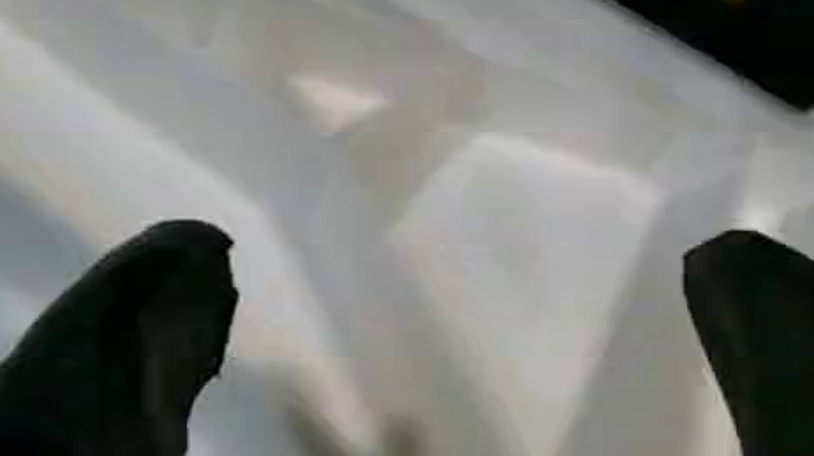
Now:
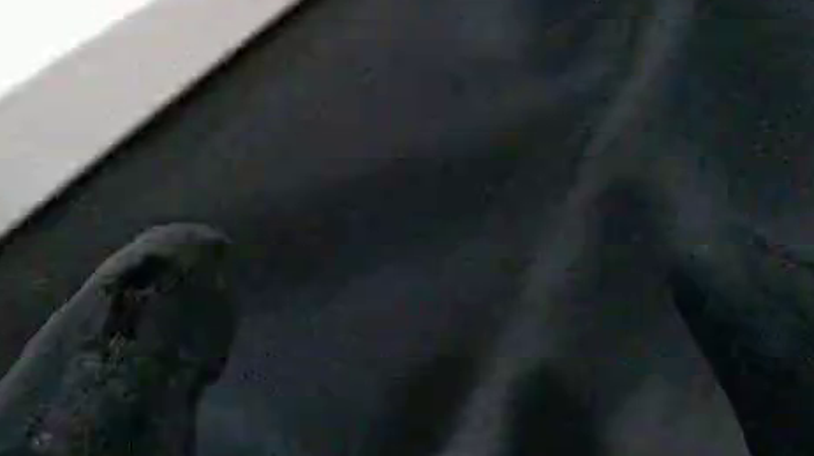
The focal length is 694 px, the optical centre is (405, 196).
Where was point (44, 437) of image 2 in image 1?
on the gripper
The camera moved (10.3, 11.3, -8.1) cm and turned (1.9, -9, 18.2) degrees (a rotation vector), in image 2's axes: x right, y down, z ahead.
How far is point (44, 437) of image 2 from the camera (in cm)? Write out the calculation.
In image 1: it moves with the camera, so can't triangulate
Depth by eye ≈ 5.8 cm
